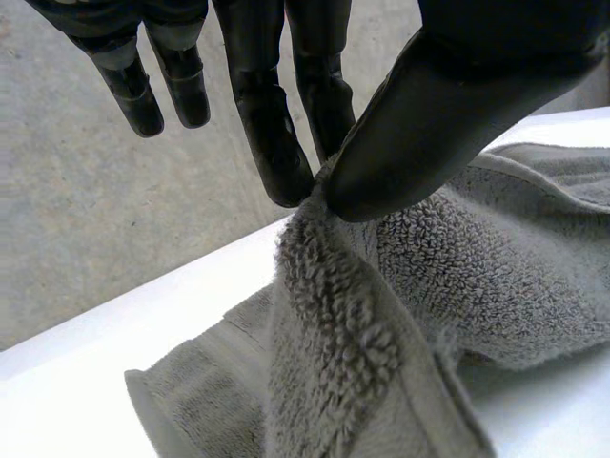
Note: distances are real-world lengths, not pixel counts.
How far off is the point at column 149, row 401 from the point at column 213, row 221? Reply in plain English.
About 41.4 centimetres apart.

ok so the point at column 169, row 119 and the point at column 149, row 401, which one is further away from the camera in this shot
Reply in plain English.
Looks like the point at column 169, row 119.

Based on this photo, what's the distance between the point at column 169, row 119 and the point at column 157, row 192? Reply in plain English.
roughly 12.1 centimetres

